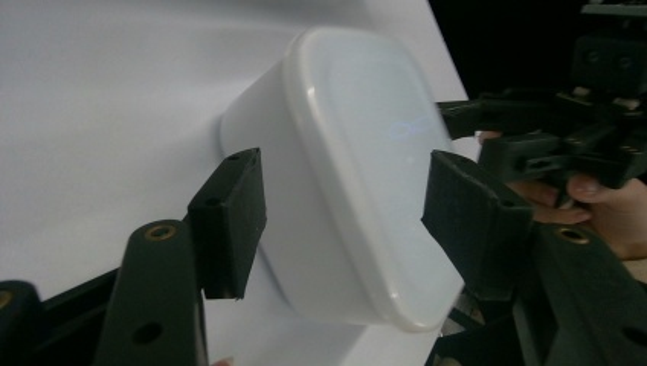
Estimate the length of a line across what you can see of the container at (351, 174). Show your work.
Real size: about 10.9 cm
Edges: (293, 41), (412, 332)
Size in pixels = sqrt((412 - 293)^2 + (332 - 41)^2) = 314 px
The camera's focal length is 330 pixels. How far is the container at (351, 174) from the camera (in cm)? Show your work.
Distance from the camera = focal length * real size / size in pixels = 330 * 10.9 / 314 = 11.5 cm
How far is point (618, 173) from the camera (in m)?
0.161
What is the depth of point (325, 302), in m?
0.138
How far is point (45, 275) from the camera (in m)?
0.096
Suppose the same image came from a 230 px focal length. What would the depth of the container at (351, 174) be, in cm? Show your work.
Distance from the camera = focal length * real size / size in pixels = 230 * 10.9 / 314 = 8.0 cm
